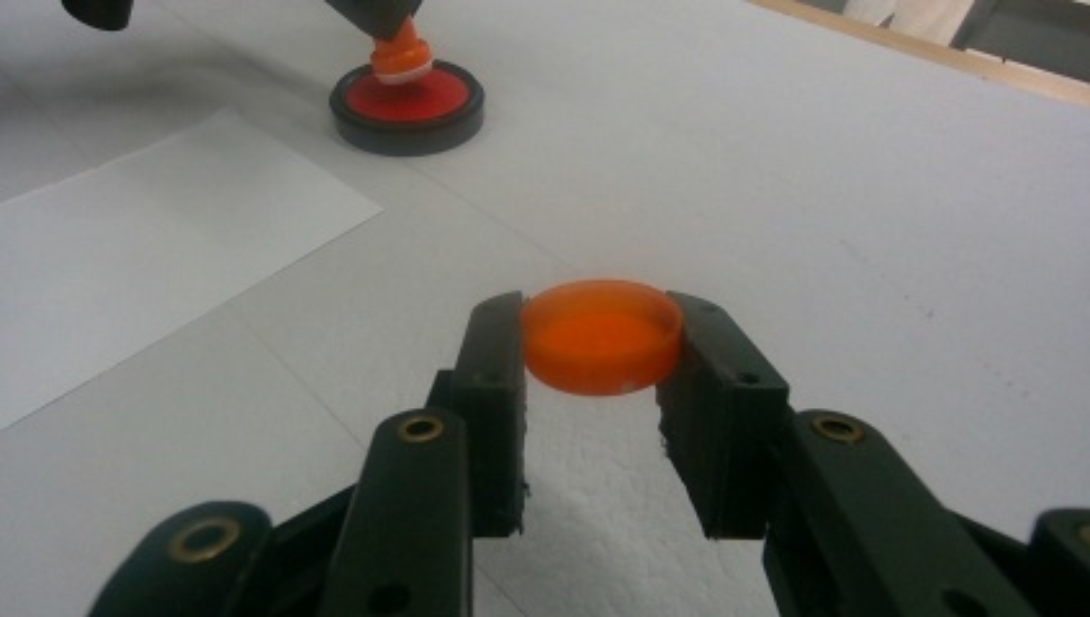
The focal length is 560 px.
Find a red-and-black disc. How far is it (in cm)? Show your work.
Pixel: (415, 119)
Edges: (333, 112), (482, 107)
Apparent size = sqrt((482 - 333)**2 + (112 - 107)**2) = 149 px
True size ~ 6.4 cm
Distance from the camera = focal length * true size / apparent size = 560 * 6.4 / 149 = 24.1 cm
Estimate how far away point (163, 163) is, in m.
0.229
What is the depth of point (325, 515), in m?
0.066
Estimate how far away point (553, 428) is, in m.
0.155
